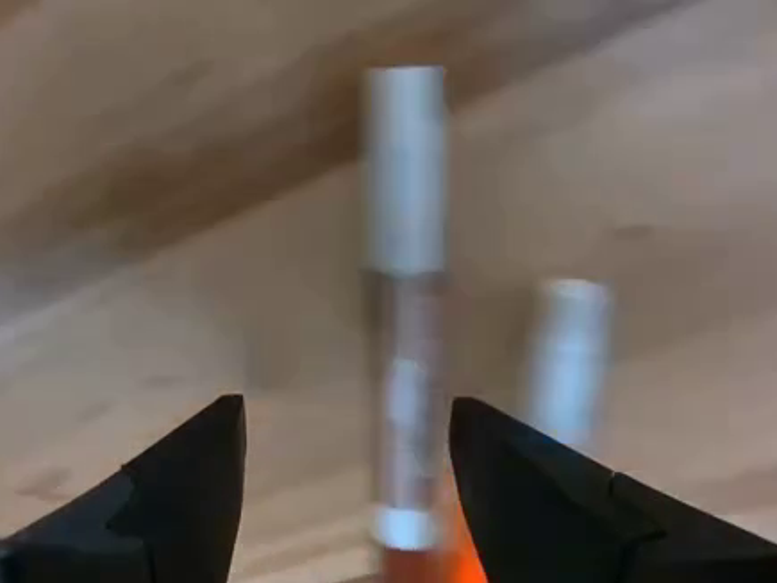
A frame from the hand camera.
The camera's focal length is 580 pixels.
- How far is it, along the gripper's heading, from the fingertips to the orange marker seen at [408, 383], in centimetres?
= 0.8
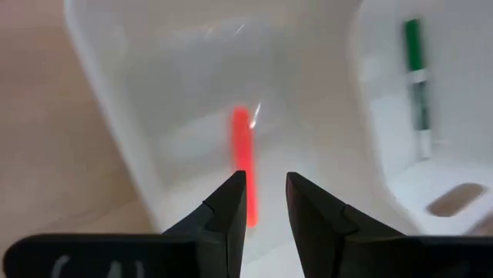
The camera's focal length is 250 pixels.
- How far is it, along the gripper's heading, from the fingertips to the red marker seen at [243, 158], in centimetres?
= 7.3
